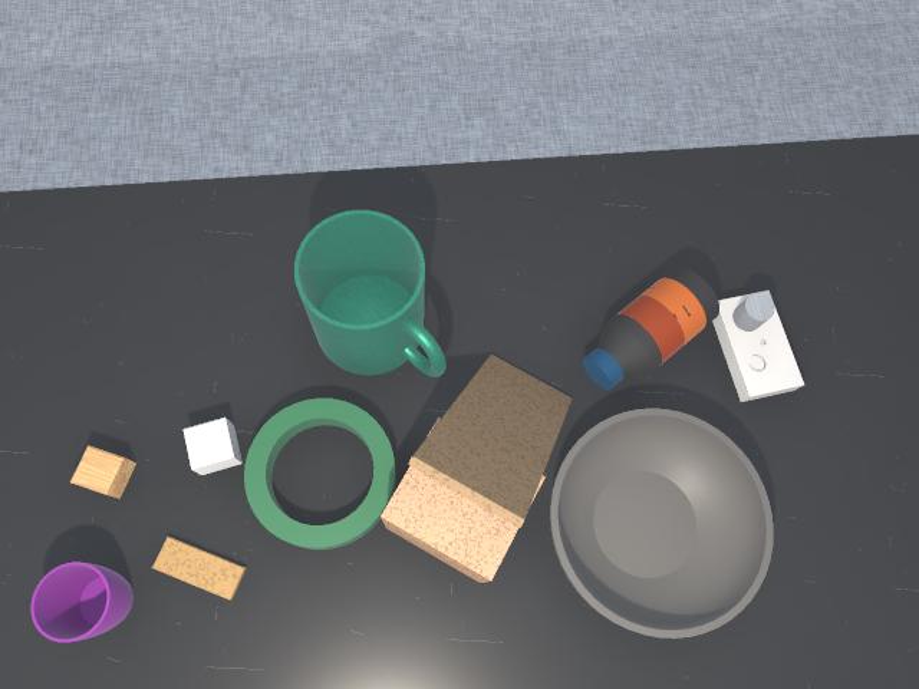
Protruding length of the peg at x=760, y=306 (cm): 2.4
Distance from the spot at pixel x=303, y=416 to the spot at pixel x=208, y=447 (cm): 6.8
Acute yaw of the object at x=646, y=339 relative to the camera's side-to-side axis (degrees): 40
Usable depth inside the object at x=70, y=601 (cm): 5.5
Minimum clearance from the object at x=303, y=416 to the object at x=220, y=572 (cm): 3.0
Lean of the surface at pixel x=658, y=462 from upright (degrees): 61
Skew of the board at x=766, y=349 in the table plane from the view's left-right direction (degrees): 77
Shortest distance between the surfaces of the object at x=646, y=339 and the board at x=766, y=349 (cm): 0.9
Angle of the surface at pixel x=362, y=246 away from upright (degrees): 0
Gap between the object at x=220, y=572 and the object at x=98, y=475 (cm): 4.7
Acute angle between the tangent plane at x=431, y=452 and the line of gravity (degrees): 41
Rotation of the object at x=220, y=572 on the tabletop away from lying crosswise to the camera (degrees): 21
